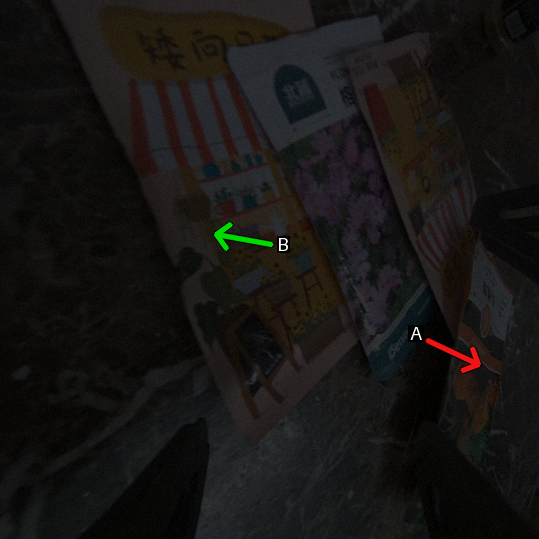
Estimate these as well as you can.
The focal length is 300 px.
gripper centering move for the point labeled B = left 3.6 cm, up 4.6 cm
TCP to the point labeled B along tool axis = 5.0 cm
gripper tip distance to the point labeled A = 17.7 cm
